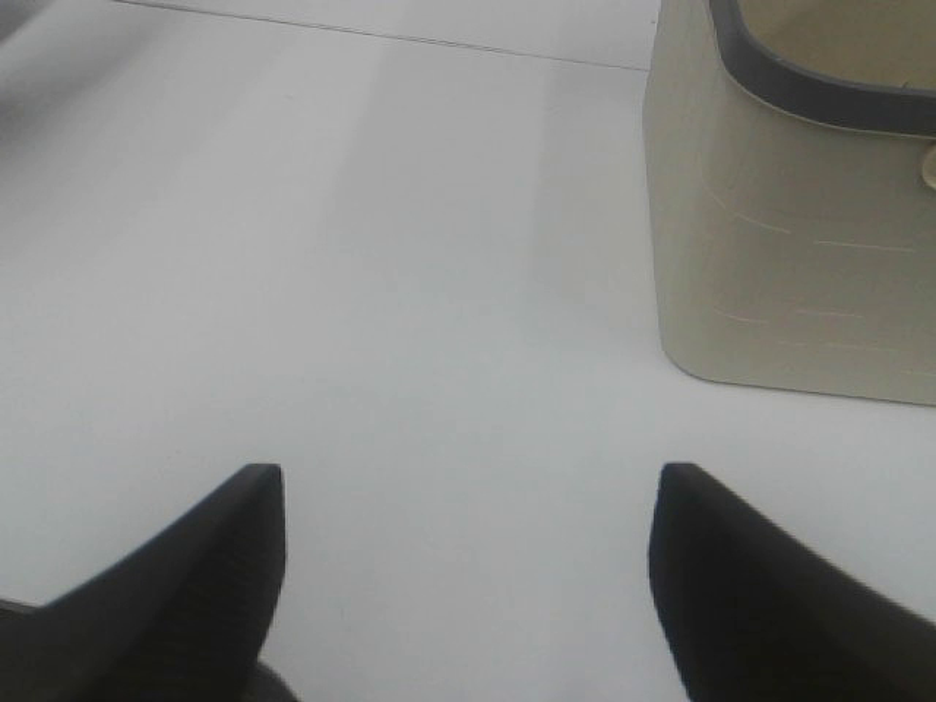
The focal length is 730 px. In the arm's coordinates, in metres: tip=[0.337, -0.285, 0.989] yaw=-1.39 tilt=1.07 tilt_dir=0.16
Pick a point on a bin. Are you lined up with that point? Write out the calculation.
Bin: at (790, 249)
Going straight down, the gripper lands: below the picture
Error right in the picture: about 0.165 m
Error up in the picture: about 0.201 m
Picture right, in the arm's axes = (cos(yaw), sin(yaw)) = (cos(-1.39), sin(-1.39)) = (0.180, -0.984)
Picture up, in the arm's axes = (-sin(yaw), cos(yaw)) = (0.984, 0.180)
Move = error right * picture right + error up * picture up = 0.165 * (0.180, -0.984) + 0.201 * (0.984, 0.180) = (0.227, -0.126) m
Target = tip + move = (0.337, -0.285) + (0.227, -0.126) = (0.564, -0.411) m
Length of the move = sqrt(0.227^2 + (-0.126)^2) = 0.260 m
Lined up (within 0.02 m)? 0.260 >= 0.02, so no
